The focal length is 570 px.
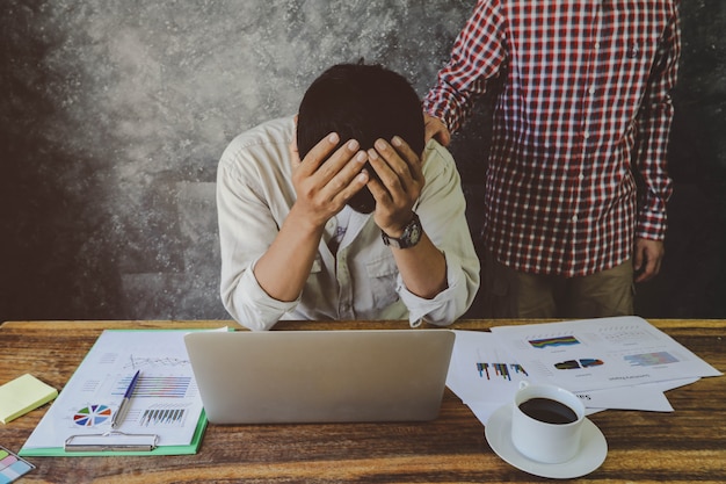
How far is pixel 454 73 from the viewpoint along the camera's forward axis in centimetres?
180

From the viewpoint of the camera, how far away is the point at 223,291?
1.23 m

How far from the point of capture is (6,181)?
2.16m

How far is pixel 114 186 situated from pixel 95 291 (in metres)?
0.46

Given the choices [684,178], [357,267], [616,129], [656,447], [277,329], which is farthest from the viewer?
[684,178]

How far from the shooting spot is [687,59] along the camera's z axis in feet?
6.45

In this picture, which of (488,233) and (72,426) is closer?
(72,426)

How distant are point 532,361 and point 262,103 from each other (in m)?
1.37

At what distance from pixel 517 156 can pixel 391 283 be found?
2.14 feet

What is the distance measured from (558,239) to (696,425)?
956mm

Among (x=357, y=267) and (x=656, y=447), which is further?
(x=357, y=267)

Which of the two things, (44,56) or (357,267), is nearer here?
(357,267)

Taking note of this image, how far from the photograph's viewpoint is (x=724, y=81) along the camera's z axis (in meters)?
1.99

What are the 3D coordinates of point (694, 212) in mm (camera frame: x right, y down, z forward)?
(1248, -109, 2150)

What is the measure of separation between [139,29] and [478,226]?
1.40m

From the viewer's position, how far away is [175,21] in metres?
1.96

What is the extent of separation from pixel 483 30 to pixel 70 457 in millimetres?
1525

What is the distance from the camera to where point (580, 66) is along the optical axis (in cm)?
167

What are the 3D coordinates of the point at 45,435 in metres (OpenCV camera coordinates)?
(-0.49, 0.30, 0.88)

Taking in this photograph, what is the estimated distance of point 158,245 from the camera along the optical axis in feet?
7.28

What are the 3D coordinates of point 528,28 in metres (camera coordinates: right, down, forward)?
(0.48, -0.62, 1.67)

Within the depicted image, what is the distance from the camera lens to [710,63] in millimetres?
1968

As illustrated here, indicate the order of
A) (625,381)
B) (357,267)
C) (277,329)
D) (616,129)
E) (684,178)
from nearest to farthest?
(625,381)
(277,329)
(357,267)
(616,129)
(684,178)
